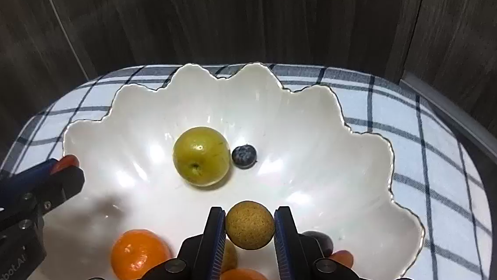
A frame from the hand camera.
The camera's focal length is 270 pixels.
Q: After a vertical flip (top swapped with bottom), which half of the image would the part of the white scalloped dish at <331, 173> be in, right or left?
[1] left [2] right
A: [2]
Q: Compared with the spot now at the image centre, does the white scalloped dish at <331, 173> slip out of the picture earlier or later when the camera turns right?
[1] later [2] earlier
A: [1]
